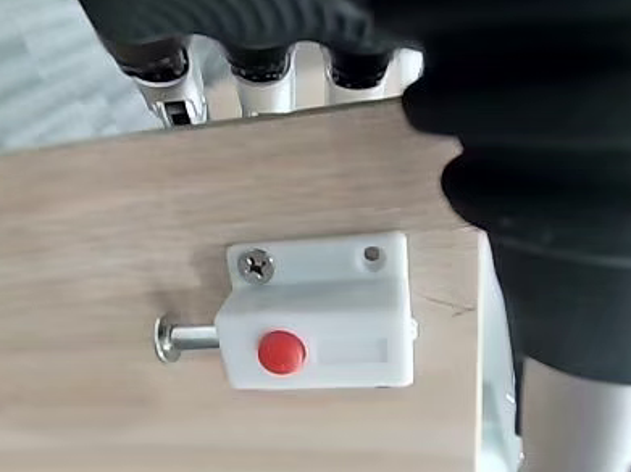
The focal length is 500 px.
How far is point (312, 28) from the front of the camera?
0.254 ft

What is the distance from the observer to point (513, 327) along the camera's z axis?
0.247ft

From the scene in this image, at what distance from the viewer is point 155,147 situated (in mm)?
134

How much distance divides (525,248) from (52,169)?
126 mm

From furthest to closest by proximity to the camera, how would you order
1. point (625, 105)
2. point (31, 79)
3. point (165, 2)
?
point (31, 79)
point (165, 2)
point (625, 105)

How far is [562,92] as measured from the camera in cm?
5.2

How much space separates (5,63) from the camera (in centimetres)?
111.9

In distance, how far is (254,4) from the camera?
0.246 feet

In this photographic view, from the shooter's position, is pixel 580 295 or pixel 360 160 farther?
pixel 360 160

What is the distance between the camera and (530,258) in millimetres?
63

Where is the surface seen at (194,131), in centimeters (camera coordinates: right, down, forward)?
(-3.0, -2.5, 12.9)

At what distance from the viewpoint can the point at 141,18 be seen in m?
0.09

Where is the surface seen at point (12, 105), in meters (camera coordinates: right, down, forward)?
(-0.639, -0.269, 1.113)

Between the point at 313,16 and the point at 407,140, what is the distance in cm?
5.2

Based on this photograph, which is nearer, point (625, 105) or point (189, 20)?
point (625, 105)

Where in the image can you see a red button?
(281, 353)

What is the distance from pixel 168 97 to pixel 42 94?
1259 mm
